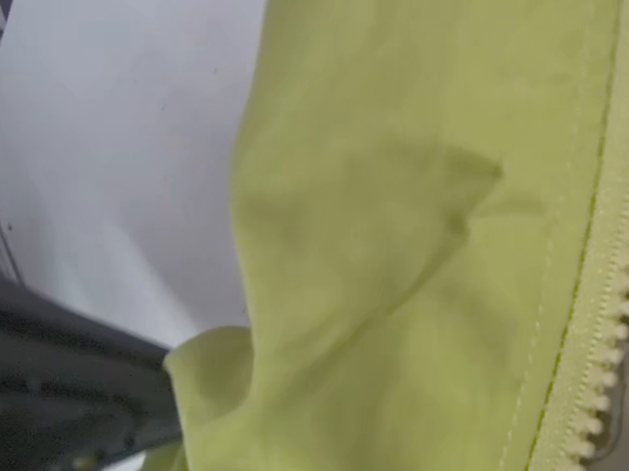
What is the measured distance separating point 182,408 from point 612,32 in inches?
4.59

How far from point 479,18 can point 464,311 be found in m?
0.052

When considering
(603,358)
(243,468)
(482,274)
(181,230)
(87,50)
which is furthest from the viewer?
(87,50)

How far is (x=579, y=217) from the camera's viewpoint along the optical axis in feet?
0.250

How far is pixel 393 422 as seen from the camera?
10.3cm

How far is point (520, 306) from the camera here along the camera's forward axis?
8.6cm

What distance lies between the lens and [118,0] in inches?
14.50

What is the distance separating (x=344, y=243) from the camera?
0.120m

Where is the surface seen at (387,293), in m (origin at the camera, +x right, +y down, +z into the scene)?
(0.016, 0.012, 0.111)

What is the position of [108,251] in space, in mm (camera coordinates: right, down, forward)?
(-101, 12, 315)

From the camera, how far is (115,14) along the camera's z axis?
1.205 feet

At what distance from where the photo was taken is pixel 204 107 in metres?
0.272

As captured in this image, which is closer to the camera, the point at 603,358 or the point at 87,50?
the point at 603,358

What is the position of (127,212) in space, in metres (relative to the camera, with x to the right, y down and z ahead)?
(-0.089, -0.007, 0.308)

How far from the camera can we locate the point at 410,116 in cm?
11.6

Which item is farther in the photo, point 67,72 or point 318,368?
point 67,72

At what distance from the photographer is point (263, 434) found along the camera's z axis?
11.7 cm

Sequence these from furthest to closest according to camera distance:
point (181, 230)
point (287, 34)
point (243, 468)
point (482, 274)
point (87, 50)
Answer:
point (87, 50) → point (181, 230) → point (287, 34) → point (243, 468) → point (482, 274)

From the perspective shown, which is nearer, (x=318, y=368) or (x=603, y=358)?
(x=603, y=358)

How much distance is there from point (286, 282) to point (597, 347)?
0.073 metres

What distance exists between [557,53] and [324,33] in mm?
63

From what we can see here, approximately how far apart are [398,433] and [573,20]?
75 millimetres

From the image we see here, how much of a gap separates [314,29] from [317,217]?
4.3 cm
